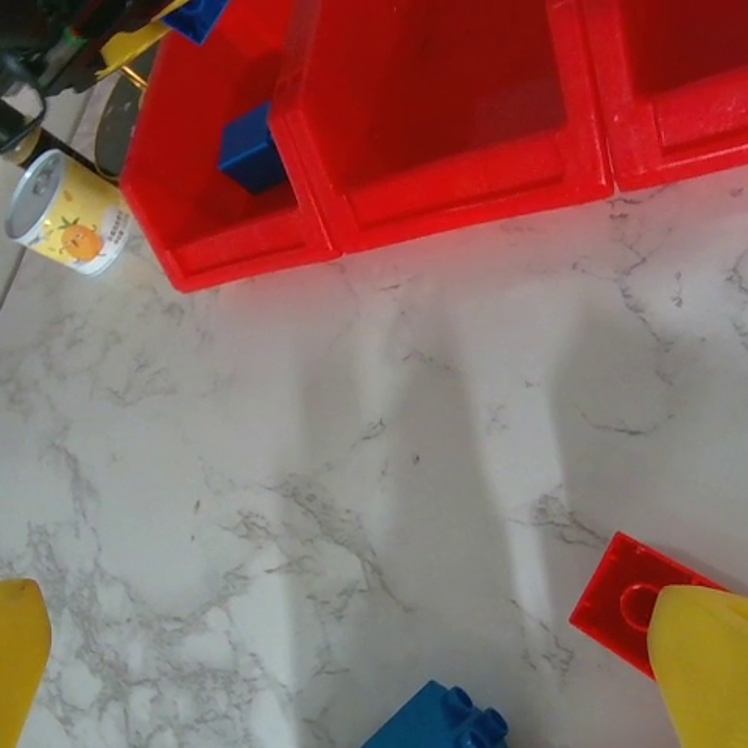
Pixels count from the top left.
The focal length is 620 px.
Which side border of the image, left or right, has less space between it and the red brick located at x=622, y=599? Return JSON. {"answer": "right"}
From which side should air be blown at the red brick located at x=622, y=599 to move it away from the photo's middle, right or left? Return JSON. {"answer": "left"}
